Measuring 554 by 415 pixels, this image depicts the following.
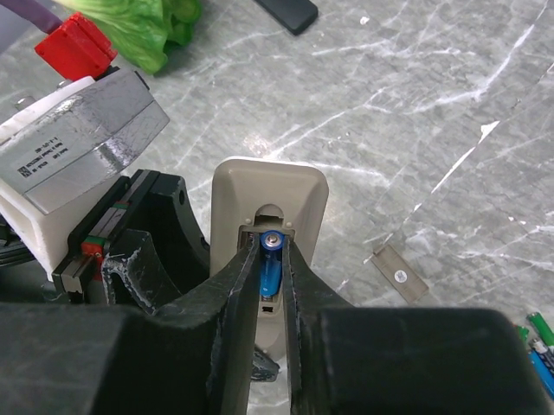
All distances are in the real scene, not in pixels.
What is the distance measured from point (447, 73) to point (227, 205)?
12.55 inches

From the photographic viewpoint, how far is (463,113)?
13.43 inches

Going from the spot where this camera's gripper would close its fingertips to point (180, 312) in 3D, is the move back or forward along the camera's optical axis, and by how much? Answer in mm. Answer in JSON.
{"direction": "back", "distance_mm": 76}

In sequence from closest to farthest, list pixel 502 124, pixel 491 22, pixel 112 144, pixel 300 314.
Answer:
pixel 300 314
pixel 112 144
pixel 502 124
pixel 491 22

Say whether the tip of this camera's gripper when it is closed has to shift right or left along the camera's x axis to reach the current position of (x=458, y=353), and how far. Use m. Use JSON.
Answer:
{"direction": "right", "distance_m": 0.021}

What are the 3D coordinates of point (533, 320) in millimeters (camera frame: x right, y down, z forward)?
(217, 100, 292)

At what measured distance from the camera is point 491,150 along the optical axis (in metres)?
0.331

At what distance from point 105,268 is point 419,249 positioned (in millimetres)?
279

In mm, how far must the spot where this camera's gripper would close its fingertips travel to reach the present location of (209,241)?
214

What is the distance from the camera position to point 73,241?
0.129 metres

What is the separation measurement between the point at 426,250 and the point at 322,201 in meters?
0.220

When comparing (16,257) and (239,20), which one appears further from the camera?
(239,20)

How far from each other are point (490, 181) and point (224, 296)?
0.325 m

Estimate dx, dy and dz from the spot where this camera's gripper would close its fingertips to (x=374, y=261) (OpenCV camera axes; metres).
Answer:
(0.092, 0.035, 0.175)

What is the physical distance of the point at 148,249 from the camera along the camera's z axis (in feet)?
0.451

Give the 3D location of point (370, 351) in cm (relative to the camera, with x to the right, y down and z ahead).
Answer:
(0.8, 1.3, 3.1)

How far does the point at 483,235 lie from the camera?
1.039ft

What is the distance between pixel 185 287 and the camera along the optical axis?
19.0cm

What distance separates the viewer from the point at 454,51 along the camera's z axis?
355 mm

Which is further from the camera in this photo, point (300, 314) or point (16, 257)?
point (16, 257)

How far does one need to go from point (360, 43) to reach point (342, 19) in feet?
0.123

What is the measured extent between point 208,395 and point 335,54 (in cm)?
37.5

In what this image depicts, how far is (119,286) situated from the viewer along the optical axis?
0.129 metres

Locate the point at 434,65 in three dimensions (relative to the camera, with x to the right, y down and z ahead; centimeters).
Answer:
(15.9, -14.8, 35.5)

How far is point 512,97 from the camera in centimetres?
33.8

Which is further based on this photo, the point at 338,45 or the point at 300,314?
the point at 338,45

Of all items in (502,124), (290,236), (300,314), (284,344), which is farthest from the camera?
(502,124)
